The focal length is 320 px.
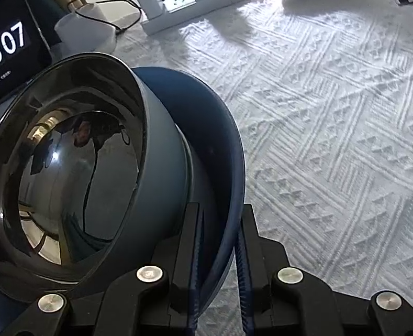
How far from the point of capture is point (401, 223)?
200mm

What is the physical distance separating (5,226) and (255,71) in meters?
0.291

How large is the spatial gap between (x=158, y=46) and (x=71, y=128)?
328 mm

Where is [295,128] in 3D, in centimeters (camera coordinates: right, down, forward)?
(8.0, -3.5, 28.4)

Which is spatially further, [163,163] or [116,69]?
[116,69]

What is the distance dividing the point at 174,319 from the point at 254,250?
34 millimetres

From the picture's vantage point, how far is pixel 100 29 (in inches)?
19.44

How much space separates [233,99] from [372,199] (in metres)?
0.179

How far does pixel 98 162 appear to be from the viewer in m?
0.155

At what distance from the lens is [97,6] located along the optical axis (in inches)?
18.90

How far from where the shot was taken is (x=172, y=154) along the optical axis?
4.71 inches

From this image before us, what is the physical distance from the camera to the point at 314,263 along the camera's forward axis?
0.702ft

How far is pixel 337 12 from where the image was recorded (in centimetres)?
34.8

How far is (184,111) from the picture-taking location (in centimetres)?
15.7

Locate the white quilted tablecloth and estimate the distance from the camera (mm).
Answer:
(378, 152), 237 mm

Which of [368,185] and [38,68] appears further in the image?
[38,68]

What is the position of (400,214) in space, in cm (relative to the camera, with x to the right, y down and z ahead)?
(13.9, 3.8, 20.2)

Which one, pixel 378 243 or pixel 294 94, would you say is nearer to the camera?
pixel 378 243
